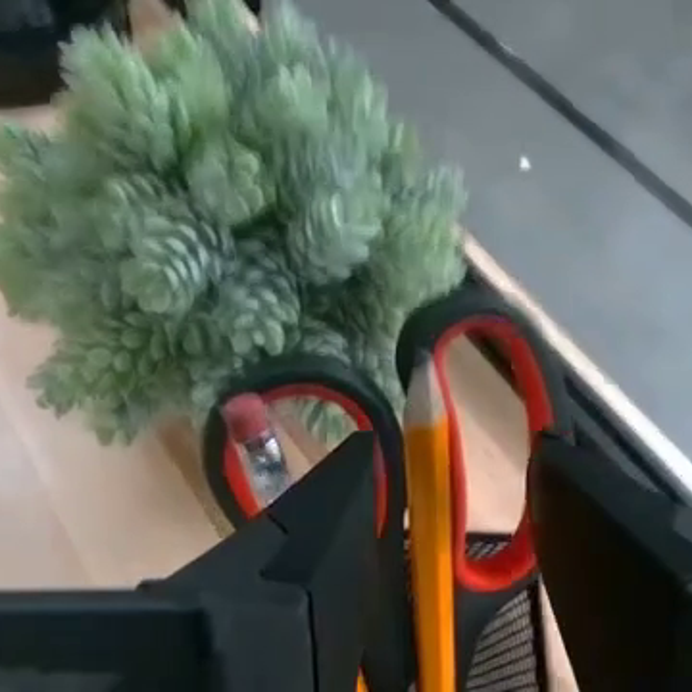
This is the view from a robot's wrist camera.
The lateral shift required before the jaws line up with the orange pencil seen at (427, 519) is 0.6 centimetres left.
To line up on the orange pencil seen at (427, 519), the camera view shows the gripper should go down.
